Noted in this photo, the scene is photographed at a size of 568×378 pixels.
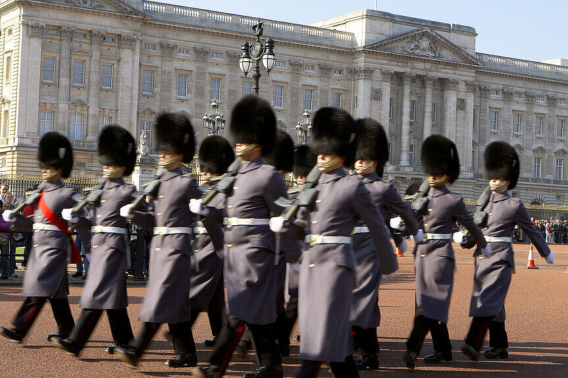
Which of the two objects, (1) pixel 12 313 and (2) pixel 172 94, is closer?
(1) pixel 12 313

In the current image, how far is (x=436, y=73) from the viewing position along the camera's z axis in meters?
59.2

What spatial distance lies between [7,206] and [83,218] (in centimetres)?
905

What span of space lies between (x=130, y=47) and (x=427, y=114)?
21815 millimetres

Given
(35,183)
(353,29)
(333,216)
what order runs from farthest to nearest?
(353,29) > (35,183) > (333,216)

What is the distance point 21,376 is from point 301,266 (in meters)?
2.21

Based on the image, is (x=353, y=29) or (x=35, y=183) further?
(x=353, y=29)

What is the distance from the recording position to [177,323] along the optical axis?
644 centimetres

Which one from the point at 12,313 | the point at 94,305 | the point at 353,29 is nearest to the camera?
the point at 94,305

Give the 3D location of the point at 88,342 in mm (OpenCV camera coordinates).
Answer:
(-1792, 1403, 7752)

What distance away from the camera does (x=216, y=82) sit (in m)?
52.6

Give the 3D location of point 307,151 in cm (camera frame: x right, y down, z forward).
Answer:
(22, -36, 823)

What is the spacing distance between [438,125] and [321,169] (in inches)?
2174

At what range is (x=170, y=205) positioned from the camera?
6.49 m

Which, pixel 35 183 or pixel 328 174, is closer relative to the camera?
pixel 328 174

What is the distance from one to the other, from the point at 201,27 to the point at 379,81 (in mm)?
13006

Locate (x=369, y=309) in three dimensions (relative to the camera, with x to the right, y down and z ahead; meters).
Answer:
(0.66, 0.92, 6.48)

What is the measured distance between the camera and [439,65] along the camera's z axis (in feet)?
194

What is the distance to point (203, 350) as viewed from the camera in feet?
24.4

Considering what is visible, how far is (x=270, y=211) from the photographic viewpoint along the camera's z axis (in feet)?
19.6

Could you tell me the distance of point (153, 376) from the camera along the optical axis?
6.29 meters

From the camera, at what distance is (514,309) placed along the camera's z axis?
11153 millimetres

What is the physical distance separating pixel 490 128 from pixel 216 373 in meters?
59.7
